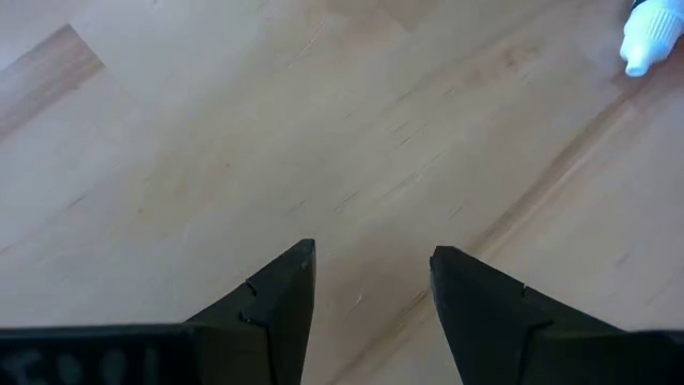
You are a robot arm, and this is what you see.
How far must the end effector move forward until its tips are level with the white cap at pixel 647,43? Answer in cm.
Projected onto the approach axis, the distance from the fingertips to the white cap at pixel 647,43 comes to 3.7 cm.

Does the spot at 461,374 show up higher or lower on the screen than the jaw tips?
The spot at 461,374 is lower in the image.

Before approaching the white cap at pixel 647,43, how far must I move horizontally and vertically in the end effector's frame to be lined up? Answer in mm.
To line the gripper up with the white cap at pixel 647,43 in its own frame, it should move 97 mm to the right and 65 mm up.

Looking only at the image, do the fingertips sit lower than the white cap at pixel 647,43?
Yes.

